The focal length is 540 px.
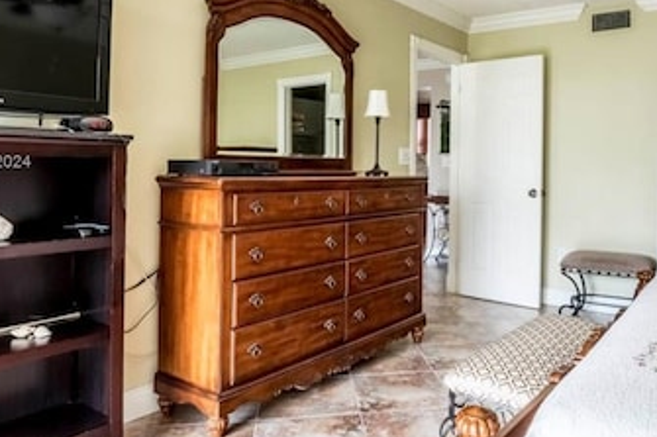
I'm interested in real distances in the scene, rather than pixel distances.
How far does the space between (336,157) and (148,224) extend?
4.25 feet

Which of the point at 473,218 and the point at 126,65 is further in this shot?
the point at 473,218

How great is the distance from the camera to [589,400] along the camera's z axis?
1.12m

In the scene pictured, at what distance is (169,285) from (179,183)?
46 cm

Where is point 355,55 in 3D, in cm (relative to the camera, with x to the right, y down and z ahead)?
(20, -111, 361)

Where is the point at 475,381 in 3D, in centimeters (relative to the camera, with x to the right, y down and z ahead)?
(50, 54, 182)

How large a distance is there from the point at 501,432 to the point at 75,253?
1.86 m

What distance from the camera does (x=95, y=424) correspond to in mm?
2247

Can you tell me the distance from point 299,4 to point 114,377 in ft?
6.90

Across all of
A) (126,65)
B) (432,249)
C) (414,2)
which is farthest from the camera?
(432,249)

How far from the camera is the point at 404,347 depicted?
3451mm

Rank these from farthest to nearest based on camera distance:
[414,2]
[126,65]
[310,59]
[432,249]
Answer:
1. [432,249]
2. [414,2]
3. [310,59]
4. [126,65]

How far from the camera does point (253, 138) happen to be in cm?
302

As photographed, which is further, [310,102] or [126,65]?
[310,102]

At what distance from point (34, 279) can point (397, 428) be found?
159cm

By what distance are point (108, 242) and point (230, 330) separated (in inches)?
23.5

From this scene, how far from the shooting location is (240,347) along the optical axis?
242cm

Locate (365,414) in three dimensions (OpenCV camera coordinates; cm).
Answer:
(19, 89, 260)

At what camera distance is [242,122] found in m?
2.93

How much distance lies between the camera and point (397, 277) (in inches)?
127

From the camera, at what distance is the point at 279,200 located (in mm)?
2476

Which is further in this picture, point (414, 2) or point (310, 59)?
point (414, 2)

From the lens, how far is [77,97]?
2.17 meters
